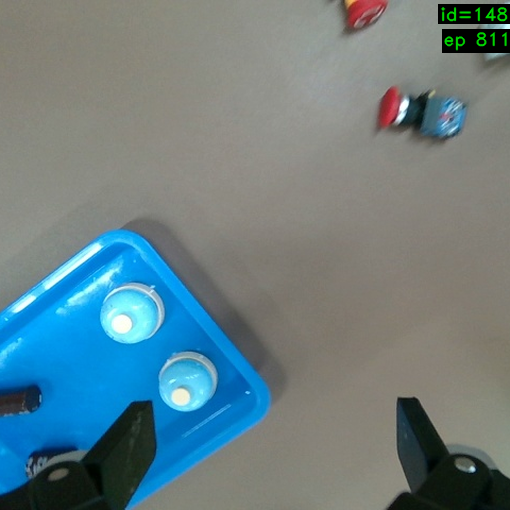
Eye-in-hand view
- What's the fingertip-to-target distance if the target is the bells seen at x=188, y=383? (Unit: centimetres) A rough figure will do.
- around 31 centimeters
